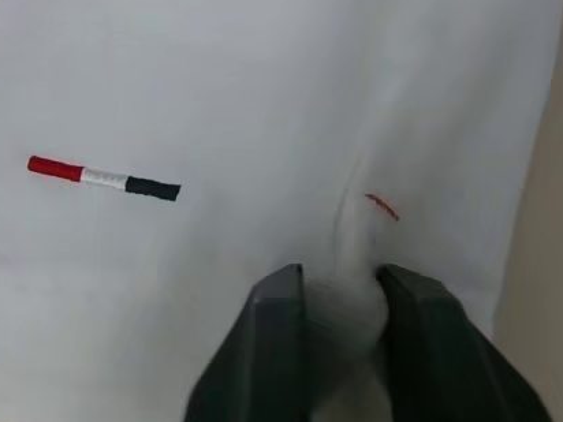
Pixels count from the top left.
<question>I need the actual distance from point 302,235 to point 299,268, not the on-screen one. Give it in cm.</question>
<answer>0.9 centimeters.</answer>
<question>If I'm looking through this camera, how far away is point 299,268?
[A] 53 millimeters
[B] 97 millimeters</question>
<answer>[B] 97 millimeters</answer>
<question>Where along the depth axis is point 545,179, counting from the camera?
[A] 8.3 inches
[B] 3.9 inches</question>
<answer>[B] 3.9 inches</answer>
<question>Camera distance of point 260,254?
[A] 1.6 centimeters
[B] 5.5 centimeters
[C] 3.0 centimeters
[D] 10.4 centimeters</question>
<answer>[D] 10.4 centimeters</answer>
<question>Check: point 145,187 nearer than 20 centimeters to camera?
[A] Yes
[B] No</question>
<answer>[A] Yes</answer>
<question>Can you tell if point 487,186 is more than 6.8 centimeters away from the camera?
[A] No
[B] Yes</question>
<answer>[B] Yes</answer>
